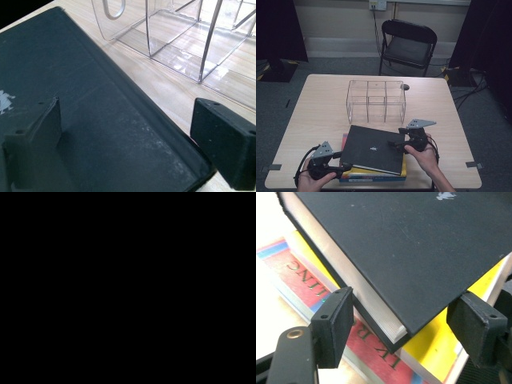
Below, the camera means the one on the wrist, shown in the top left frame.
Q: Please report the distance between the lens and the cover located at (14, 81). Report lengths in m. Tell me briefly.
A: Looking through the camera, the cover located at (14, 81) is about 0.153 meters away.
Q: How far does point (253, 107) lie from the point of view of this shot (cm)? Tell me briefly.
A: Point (253, 107) is at a depth of 21.0 centimeters.
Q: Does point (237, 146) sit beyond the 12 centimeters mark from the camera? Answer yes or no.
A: No.
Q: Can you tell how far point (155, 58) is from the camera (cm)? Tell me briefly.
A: The distance from the camera to point (155, 58) is 27.7 centimeters.
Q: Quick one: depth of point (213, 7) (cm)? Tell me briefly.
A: Measured from the camera, point (213, 7) is 33.7 centimeters away.
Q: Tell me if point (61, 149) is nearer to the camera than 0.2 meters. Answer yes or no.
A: Yes.
